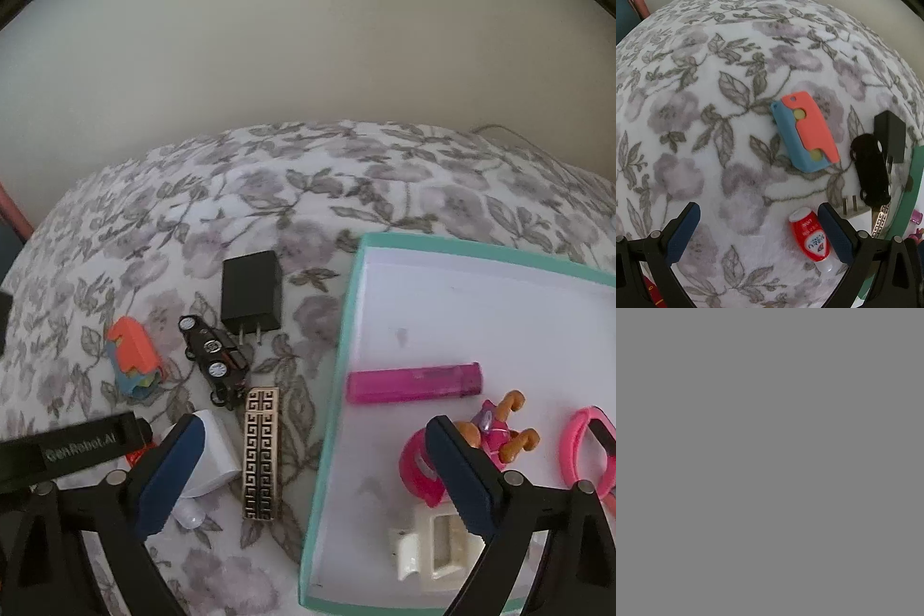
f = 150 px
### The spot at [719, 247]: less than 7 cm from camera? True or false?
false

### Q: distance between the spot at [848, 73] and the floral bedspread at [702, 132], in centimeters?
It's about 19.8 cm.

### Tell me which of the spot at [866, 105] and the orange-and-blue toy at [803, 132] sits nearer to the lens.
The orange-and-blue toy at [803, 132] is closest.

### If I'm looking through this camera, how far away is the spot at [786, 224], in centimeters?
Approximately 12.3 cm.

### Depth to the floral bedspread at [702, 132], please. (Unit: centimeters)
Depth: 13.1 cm.

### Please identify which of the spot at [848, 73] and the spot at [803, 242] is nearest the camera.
Pretty sure it's the spot at [803, 242].

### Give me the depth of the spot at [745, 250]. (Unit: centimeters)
I'd estimate 11.6 cm.

